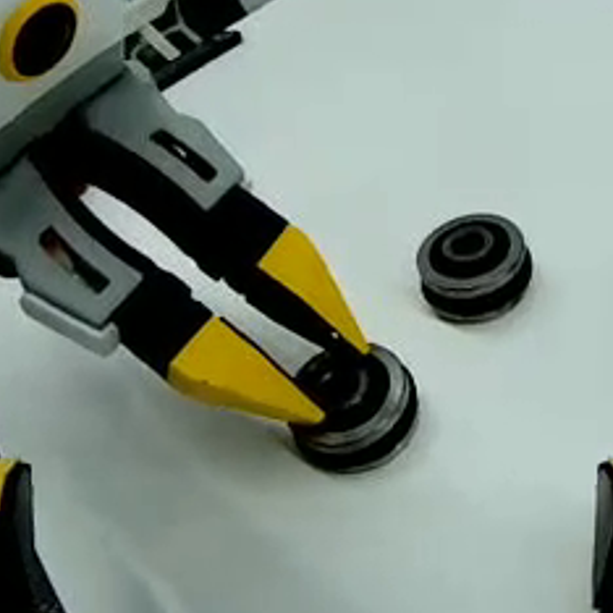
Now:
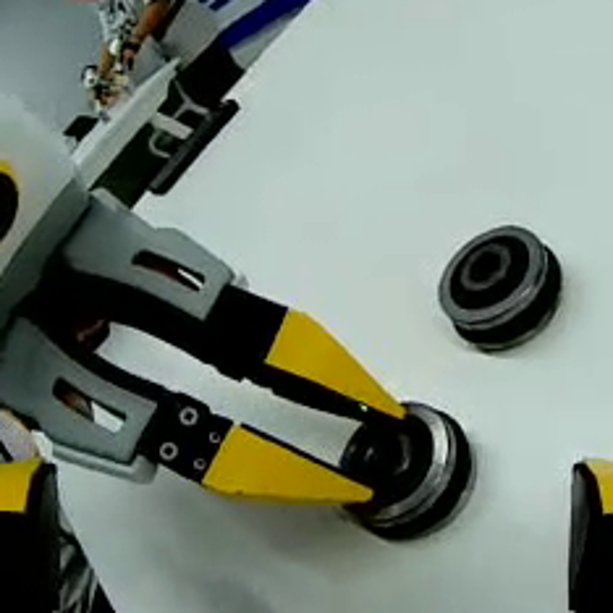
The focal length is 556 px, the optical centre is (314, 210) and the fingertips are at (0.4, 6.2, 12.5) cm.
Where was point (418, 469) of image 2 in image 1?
[368, 406]
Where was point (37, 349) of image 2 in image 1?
[34, 194]
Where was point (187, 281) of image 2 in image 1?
[198, 170]
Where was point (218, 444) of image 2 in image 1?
[195, 330]
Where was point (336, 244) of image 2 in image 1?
[319, 188]
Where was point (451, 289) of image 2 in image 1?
[431, 254]
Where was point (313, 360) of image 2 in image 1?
[301, 276]
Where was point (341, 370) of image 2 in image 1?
[325, 294]
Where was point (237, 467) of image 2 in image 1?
[207, 357]
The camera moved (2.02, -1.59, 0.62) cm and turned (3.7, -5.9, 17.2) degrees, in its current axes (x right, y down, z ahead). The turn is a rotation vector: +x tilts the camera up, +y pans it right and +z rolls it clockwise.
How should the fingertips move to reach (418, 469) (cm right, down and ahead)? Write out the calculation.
Same point in image 1: (368, 406)
Lens distortion: significant, but it mostly cancels in the depth
Corrected for the turn = (368, 406) rotated by (-3.7, 5.9, -17.2) degrees = (492, 417)
Shift in x = 492 - 418 = 74 px
Pixels from centre = 492 - 314 = 178 px
Depth = (focal length × move right - pixels from centre × move ahead) / shift = (556 × 2.02 - 178 × 0.62) / 74 = (1123.12 - 110.36) / 74 = 1012.76 / 74 = 13.7 cm
Right of the camera ≈ 2.8 cm
Down from the camera ≈ 7.0 cm
From the fingertips = (right, down, depth) - fingertips = (2.8, 7.0, 13.7) - (0.4, 6.2, 12.5) = (2.4, 0.8, 1.2) cm
Would the fingertips close on that exact spot? maybe
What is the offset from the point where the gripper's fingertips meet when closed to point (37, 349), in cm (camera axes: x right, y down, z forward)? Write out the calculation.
Same point in image 1: (34, 194)
Lens distortion: too large to triangulate
Estimated depth ≈ 15.7 cm
Right of the camera ≈ -8.8 cm
Down from the camera ≈ 4.4 cm
From the fingertips = (right, down, depth) - fingertips = (-8.8, 4.4, 15.7) - (0.4, 6.2, 12.5) = (-9.2, -1.8, 3.2) cm
Would the fingertips close on that exact spot? no
